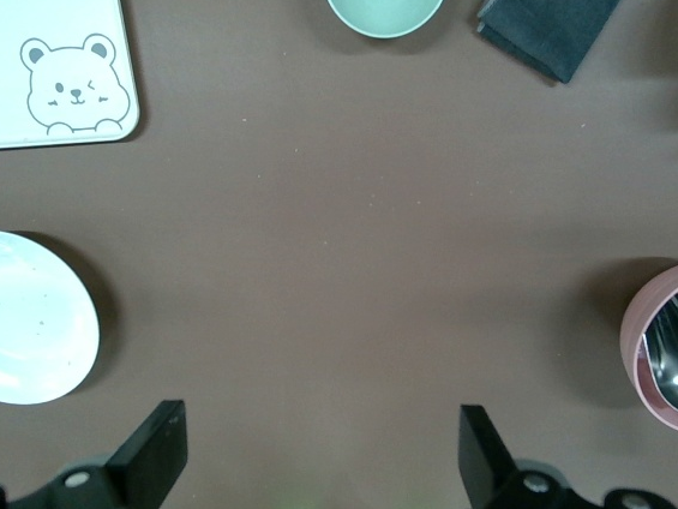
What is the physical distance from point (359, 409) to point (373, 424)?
0.029 meters

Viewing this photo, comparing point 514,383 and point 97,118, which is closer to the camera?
point 97,118

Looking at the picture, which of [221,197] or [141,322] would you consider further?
[141,322]

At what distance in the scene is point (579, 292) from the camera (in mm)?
546

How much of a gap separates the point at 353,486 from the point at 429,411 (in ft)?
0.516

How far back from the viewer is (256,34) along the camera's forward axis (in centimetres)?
49.1

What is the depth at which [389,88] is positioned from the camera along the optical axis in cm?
49.6

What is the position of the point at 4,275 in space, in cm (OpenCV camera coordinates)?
(-40.8, 2.6, 57.9)

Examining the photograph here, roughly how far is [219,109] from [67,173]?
0.196 m

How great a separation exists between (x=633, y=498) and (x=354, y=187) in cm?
45.4

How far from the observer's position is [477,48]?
480 mm

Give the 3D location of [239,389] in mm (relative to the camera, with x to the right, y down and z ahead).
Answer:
(-129, 176, 612)

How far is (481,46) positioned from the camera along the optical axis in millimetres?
478

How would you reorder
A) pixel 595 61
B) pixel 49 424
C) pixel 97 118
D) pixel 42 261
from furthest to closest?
pixel 49 424 > pixel 42 261 > pixel 97 118 > pixel 595 61

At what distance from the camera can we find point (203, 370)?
608 mm

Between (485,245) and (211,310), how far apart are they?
0.341 m

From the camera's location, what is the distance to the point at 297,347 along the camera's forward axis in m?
0.590

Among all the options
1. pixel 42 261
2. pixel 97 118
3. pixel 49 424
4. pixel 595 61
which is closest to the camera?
pixel 595 61

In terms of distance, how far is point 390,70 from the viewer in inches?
19.34

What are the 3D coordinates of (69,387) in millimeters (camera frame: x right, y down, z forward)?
(-336, 165, 591)

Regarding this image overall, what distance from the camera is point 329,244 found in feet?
1.804

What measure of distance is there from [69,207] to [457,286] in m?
0.472

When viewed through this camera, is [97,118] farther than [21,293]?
No
